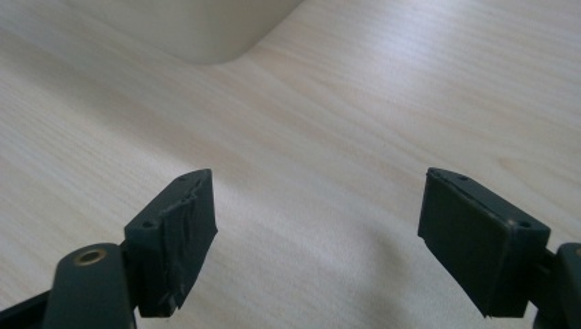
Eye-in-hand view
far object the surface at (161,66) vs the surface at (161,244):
The surface at (161,66)
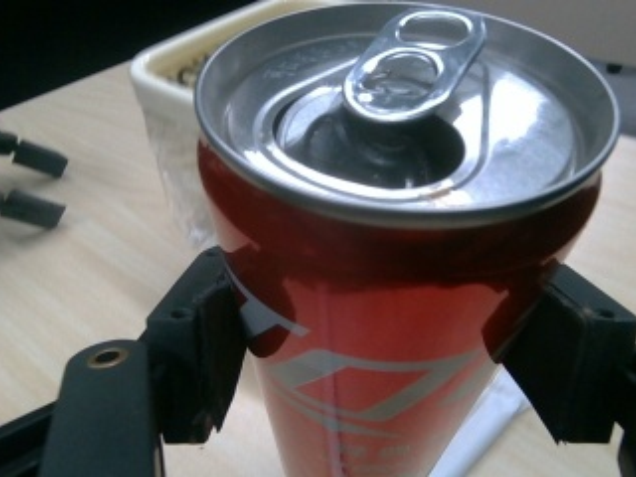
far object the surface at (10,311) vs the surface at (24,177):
The surface at (24,177)
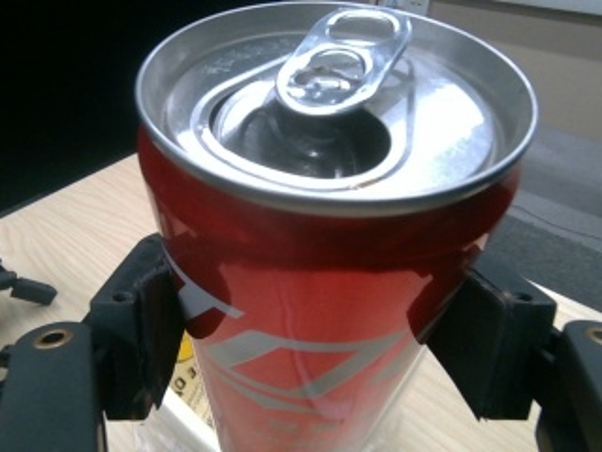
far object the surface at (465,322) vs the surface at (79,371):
The surface at (465,322)
